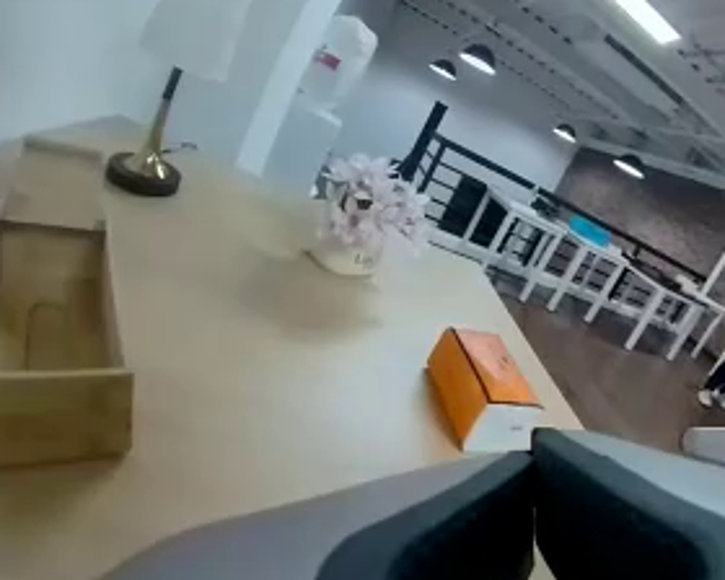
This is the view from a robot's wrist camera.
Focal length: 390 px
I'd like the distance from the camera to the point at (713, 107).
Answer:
about 2.68 metres
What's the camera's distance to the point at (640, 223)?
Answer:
about 3.88 metres
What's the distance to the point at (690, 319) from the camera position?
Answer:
about 3.20 metres
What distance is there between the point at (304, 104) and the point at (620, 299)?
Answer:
about 3.96 metres
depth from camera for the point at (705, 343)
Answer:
about 3.53 metres
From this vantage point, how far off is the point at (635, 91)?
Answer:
about 3.34 metres
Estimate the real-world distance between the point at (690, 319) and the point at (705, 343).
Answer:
about 0.81 metres
